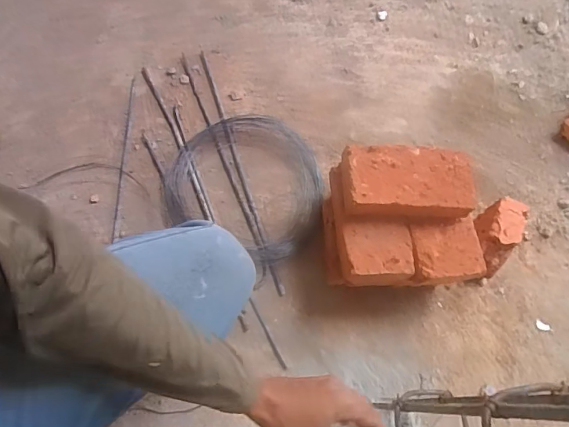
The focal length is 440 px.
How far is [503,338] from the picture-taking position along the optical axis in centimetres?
79.5

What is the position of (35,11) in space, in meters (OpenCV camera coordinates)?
(-0.556, -0.449, 0.973)

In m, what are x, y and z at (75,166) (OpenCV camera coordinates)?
(-0.397, -0.090, 0.831)

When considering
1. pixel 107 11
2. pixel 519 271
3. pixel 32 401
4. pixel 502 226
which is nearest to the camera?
pixel 32 401

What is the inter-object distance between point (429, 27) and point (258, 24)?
0.410 metres

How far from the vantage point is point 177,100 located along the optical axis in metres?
0.911

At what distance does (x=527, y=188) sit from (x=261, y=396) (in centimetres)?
76.1

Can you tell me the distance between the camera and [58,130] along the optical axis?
0.863m

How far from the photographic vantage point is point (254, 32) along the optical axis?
100.5 centimetres

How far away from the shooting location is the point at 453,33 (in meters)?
1.066

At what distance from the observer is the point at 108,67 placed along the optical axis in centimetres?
91.8

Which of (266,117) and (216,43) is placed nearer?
(266,117)

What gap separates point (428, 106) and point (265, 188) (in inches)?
16.23

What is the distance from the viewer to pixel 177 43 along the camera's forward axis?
3.176ft

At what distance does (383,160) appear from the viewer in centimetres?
68.0

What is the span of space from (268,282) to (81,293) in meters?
0.445

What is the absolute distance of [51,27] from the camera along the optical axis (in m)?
0.970

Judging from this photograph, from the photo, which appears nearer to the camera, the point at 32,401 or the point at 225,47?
the point at 32,401

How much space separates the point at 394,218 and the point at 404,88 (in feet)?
1.383

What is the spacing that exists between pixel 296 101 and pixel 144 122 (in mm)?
316

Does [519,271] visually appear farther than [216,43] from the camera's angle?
No

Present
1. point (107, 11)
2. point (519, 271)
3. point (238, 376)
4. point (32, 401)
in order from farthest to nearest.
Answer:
point (107, 11), point (519, 271), point (32, 401), point (238, 376)

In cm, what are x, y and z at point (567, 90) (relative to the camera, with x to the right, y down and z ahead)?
(63.6, -27.7, 101.5)
